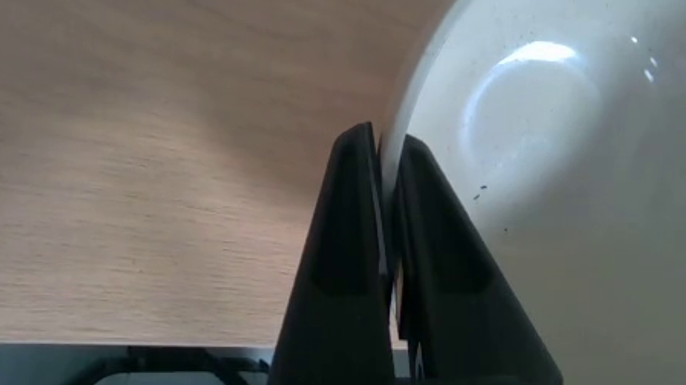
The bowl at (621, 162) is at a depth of 16.8 centimetres.
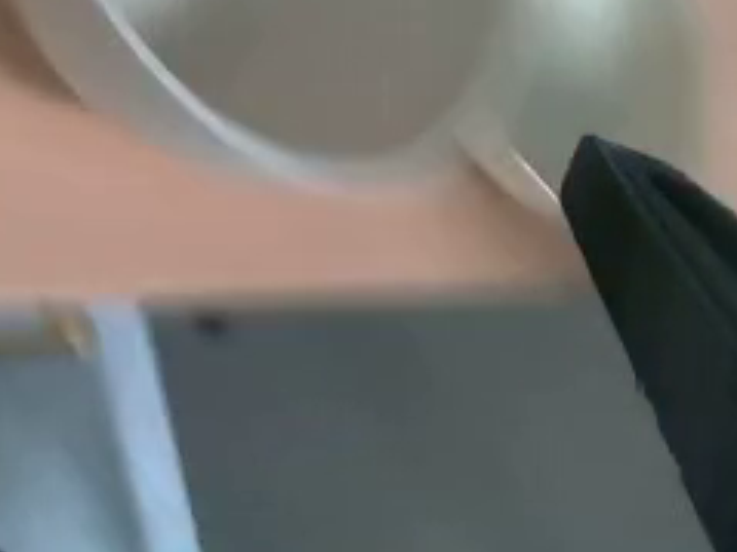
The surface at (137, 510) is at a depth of 114.6 centimetres.
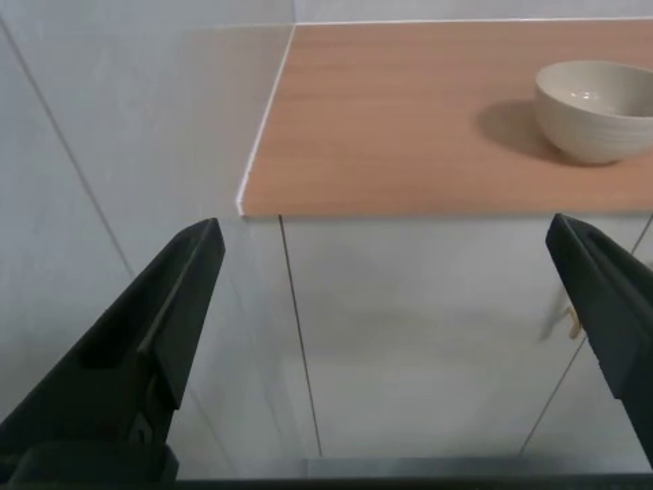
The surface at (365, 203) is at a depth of 40.3 centimetres.
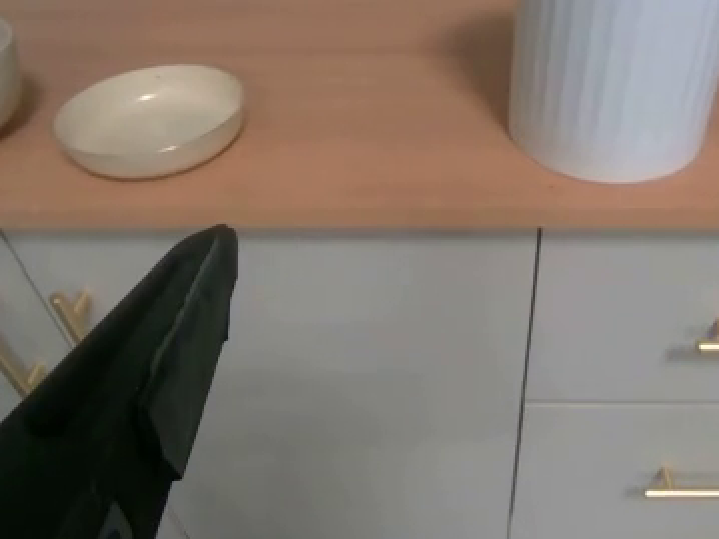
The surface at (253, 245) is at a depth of 46.9 centimetres.
